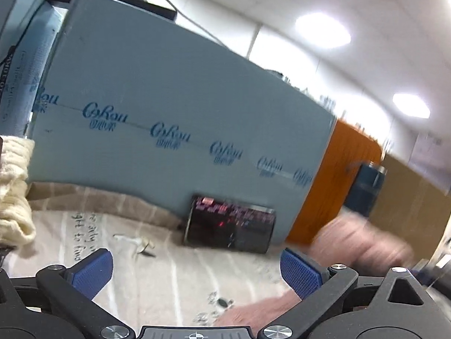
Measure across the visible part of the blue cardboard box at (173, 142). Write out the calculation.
Real size ~ 22.7 cm
Opposite edges: (153, 203), (209, 40)
Apparent size = sqrt((209 - 153)**2 + (203 - 40)**2) = 172 px
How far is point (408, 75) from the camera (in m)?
2.837
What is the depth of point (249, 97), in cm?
37.4
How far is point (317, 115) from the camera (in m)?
0.440
